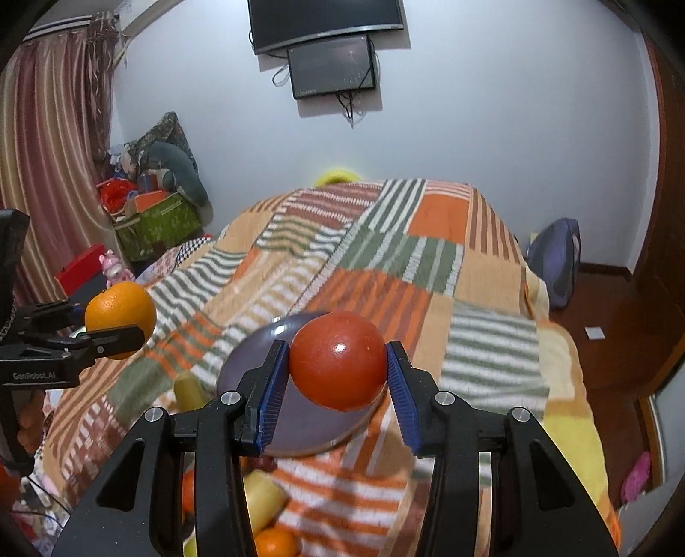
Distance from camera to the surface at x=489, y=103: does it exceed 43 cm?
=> yes
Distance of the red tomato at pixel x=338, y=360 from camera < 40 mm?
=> no
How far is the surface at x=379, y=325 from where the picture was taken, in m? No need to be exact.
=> approximately 0.33 m
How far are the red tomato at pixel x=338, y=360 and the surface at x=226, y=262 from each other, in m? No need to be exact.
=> approximately 0.49 m
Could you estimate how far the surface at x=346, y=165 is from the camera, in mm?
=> approximately 1242 mm
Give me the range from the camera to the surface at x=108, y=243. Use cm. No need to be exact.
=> approximately 123 cm
